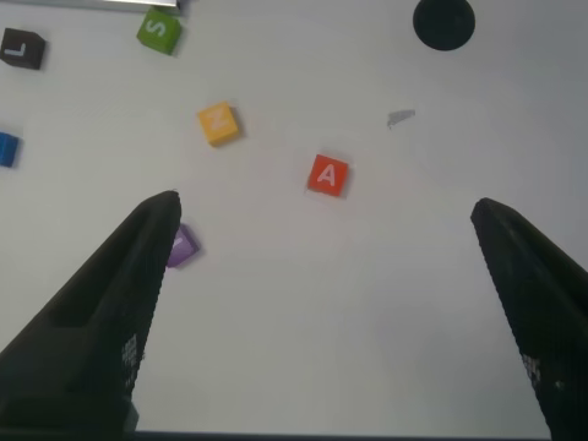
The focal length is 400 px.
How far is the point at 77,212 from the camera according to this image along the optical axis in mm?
362

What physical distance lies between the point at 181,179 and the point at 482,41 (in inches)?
12.21

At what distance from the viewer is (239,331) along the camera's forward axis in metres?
0.35

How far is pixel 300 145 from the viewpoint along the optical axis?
1.204 ft

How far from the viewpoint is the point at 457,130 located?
368 mm

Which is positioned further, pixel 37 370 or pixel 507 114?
pixel 507 114

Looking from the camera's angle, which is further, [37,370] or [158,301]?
[158,301]

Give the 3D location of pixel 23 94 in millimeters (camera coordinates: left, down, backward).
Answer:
(254, -118, -371)

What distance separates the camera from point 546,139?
368 mm

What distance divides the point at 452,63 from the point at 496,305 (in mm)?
228

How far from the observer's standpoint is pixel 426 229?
361 millimetres

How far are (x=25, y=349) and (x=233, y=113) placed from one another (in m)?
0.32

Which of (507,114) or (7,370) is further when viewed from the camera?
(507,114)

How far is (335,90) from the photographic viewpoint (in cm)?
37.1

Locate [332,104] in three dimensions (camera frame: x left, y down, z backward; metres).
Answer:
(-0.036, -0.107, -0.370)

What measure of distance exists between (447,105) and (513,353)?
232mm

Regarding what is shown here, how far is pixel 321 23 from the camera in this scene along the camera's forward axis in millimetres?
376

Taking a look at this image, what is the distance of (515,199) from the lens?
0.36 metres

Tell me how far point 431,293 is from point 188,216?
231mm

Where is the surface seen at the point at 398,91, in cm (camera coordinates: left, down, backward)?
(-9.8, -12.0, -37.1)

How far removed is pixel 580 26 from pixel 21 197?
0.55 meters
